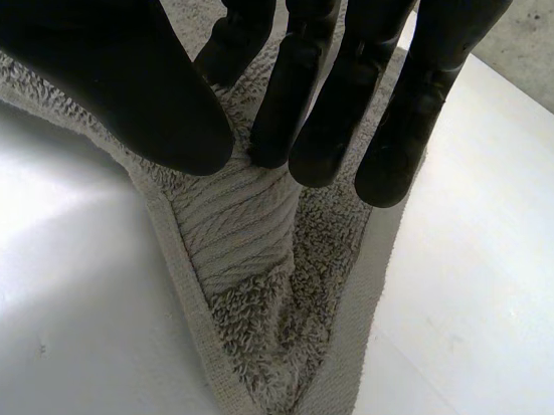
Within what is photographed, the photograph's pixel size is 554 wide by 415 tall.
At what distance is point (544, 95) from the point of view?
55.3cm

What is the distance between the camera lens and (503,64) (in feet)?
1.86

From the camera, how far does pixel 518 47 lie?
551 mm

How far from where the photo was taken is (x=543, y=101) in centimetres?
55.6

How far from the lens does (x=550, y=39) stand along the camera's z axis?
1.730 feet

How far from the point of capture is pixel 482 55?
579 millimetres
